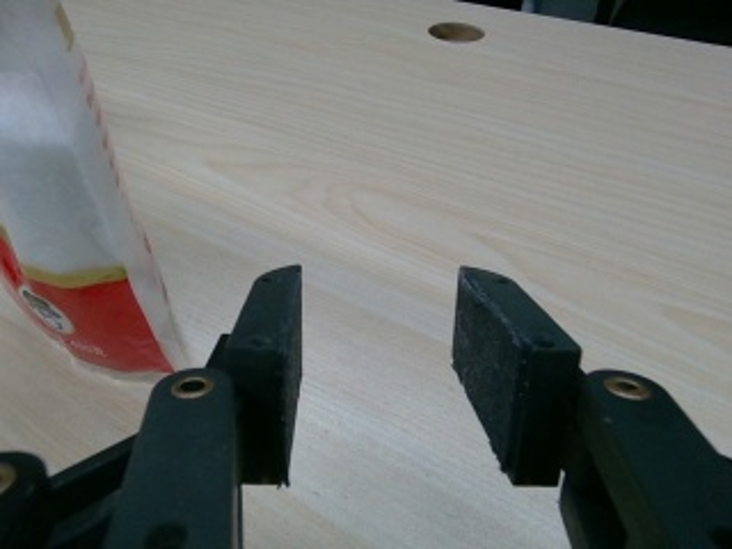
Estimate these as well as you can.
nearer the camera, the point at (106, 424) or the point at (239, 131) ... point at (106, 424)
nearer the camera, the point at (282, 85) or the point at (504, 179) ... point at (504, 179)
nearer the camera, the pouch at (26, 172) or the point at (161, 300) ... pouch at (26, 172)
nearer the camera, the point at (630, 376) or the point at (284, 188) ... point at (630, 376)
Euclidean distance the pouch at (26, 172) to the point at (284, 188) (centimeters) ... 16.3
